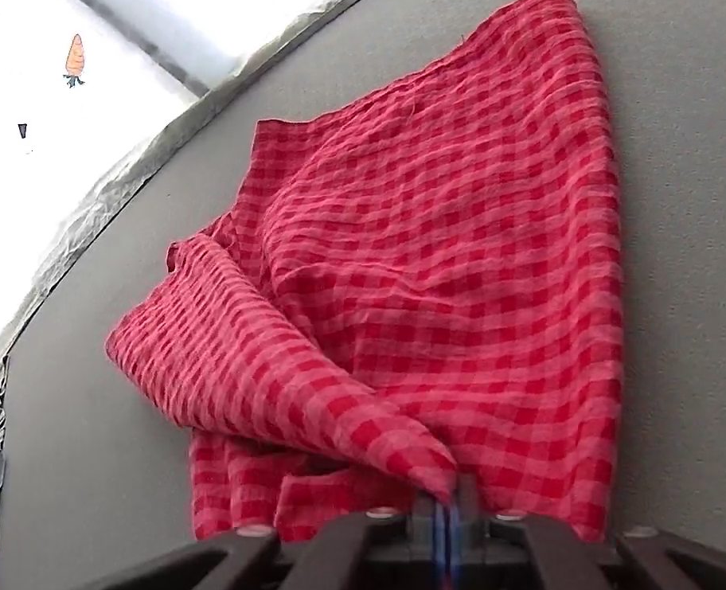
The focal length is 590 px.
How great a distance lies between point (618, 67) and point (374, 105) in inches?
7.06

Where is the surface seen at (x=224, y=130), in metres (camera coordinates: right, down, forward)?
(-0.148, -0.172, 0.597)

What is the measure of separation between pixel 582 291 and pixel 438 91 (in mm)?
206

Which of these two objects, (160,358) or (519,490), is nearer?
(519,490)

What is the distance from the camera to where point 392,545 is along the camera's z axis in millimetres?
96

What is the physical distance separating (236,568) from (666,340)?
0.618 feet

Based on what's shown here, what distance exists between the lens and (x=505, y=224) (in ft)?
0.934

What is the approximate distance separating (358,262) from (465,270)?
0.066 meters

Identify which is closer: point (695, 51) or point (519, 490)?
point (519, 490)

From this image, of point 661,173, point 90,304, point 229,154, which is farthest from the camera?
point 90,304

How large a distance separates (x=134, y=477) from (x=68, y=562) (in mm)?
124

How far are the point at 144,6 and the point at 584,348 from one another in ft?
1.839

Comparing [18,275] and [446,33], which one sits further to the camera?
[18,275]

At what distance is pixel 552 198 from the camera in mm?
273

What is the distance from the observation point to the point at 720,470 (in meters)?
0.170

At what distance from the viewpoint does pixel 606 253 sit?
0.222 metres

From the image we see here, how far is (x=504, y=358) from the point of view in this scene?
245mm

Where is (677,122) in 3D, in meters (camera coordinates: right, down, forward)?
(0.148, -0.087, 0.249)

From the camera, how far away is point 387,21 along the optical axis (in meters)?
0.493

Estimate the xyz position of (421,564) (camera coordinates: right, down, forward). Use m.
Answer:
(0.009, 0.044, 0.091)

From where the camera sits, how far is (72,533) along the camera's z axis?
437 millimetres

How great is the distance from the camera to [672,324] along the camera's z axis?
8.16 inches

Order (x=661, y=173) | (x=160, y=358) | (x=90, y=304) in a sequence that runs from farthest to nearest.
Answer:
(x=90, y=304) → (x=160, y=358) → (x=661, y=173)
